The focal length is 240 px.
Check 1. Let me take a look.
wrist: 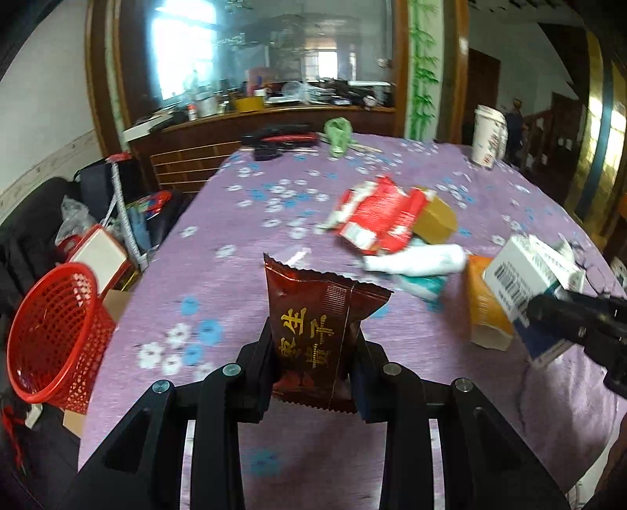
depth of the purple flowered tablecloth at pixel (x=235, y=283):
23.8 cm
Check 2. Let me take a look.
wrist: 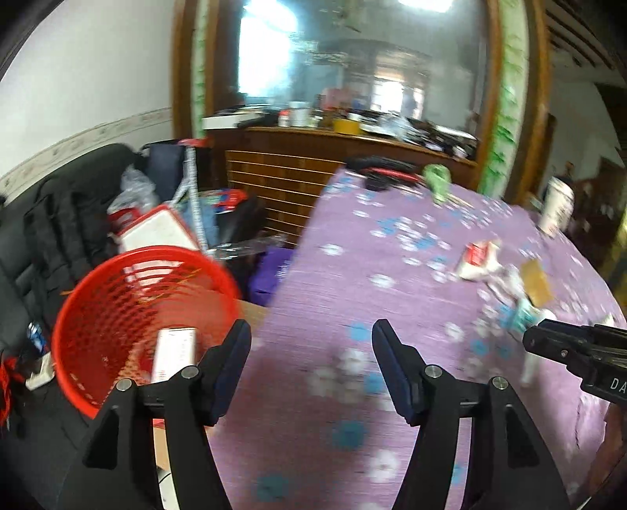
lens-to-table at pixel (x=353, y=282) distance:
27.7 cm
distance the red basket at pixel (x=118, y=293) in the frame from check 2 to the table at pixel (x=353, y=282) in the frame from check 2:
29.1 cm
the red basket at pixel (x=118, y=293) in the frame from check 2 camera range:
22.2 cm
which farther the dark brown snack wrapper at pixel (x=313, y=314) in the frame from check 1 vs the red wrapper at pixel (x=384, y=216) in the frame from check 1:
the red wrapper
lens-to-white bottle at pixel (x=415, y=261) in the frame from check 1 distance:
20.6 cm
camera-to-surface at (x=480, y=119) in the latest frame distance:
66.9 cm
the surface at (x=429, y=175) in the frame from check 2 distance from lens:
58.7 cm
